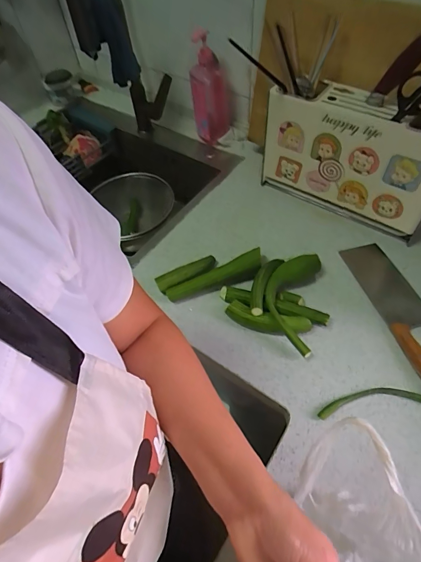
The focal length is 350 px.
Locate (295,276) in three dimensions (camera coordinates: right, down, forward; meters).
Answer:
(0.164, -0.009, 0.670)

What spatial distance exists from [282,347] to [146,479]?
1.231 feet

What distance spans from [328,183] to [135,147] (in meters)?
0.607

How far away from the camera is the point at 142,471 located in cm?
28.2

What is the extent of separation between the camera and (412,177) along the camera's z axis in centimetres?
61.8

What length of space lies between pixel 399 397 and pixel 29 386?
1.792 feet

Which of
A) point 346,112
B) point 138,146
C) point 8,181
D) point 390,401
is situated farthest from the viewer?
point 138,146

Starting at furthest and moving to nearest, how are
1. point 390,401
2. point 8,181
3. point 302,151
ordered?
point 302,151 → point 390,401 → point 8,181

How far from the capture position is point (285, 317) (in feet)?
2.015

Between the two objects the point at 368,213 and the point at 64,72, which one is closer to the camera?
the point at 368,213

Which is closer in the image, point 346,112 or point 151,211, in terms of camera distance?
point 346,112

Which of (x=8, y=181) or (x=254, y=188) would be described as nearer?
(x=8, y=181)

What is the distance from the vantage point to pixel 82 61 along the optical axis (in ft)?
3.717

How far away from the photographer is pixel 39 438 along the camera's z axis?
210mm

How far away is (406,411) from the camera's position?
541 mm

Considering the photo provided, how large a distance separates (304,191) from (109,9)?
54.3cm

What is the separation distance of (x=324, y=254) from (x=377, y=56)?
0.385m

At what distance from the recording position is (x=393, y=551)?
0.327m

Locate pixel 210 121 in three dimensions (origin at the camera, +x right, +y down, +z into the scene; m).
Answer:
(0.000, -0.422, 0.917)

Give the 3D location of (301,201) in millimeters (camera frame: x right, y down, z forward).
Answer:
(216, -189, 823)

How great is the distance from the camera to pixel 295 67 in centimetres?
63.3

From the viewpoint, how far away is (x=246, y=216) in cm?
80.2

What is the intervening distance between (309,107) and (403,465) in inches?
24.10
